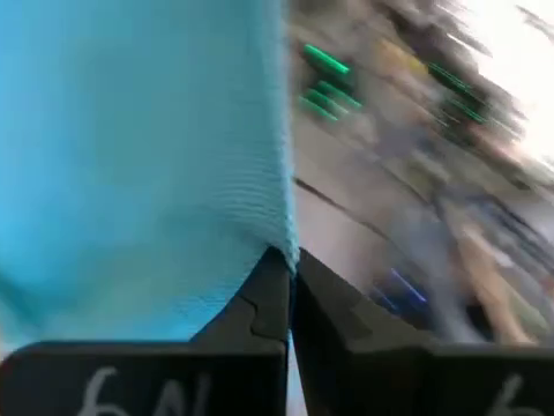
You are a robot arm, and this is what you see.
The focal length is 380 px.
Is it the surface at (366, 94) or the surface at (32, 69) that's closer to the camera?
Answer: The surface at (32, 69).
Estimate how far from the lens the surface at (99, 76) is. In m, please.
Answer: Around 0.16 metres.
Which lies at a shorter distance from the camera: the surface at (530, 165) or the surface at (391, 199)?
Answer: The surface at (530, 165).
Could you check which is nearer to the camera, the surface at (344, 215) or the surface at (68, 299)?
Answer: The surface at (68, 299).
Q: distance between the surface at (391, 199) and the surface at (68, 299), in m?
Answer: Around 3.65 metres.
